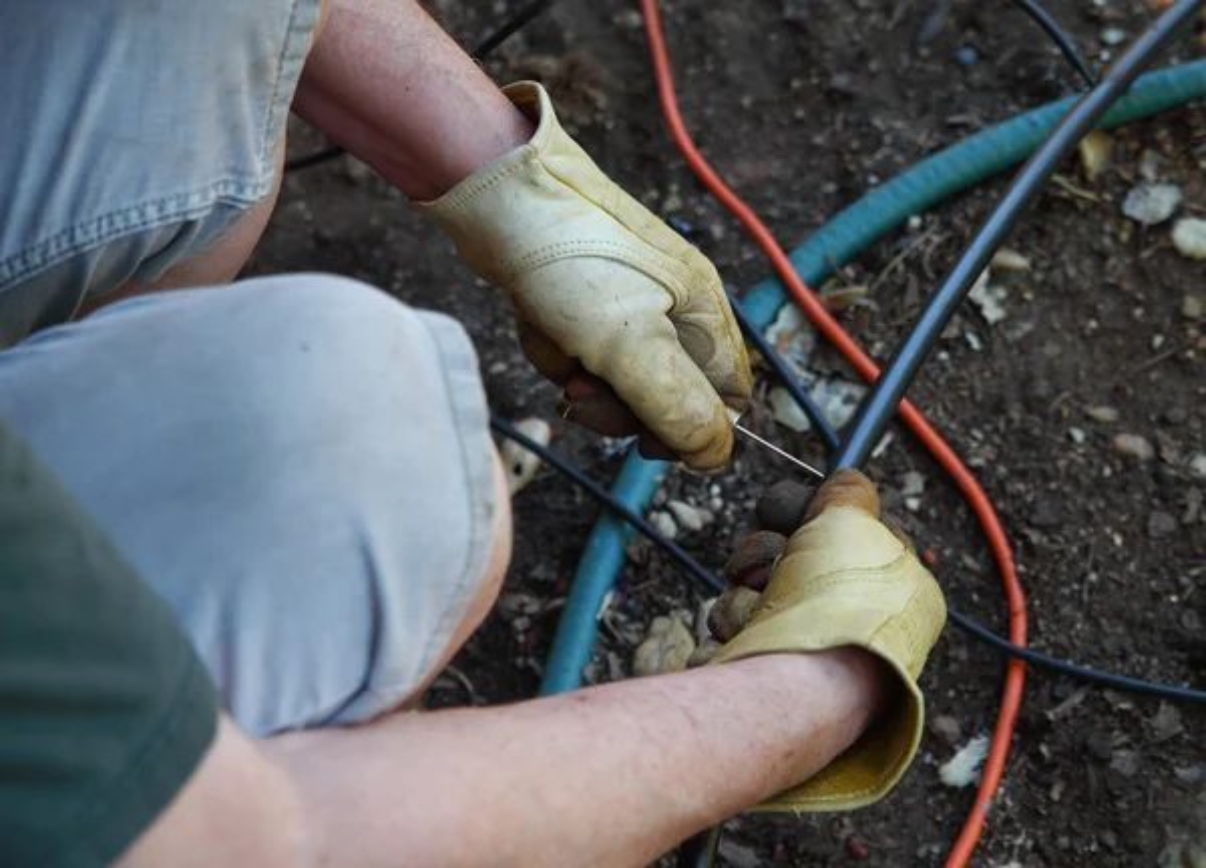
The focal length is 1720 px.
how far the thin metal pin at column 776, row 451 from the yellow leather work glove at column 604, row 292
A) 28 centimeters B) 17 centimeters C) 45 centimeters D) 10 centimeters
B
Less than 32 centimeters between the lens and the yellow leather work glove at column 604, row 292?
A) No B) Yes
A
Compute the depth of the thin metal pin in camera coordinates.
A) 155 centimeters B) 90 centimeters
B
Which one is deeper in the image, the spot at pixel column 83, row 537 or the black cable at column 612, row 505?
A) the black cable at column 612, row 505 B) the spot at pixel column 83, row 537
A
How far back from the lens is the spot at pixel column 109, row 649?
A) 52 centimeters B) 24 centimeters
A
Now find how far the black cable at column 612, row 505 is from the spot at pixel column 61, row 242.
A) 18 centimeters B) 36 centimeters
B
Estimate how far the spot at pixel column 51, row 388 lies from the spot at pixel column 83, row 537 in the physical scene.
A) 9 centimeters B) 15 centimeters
A
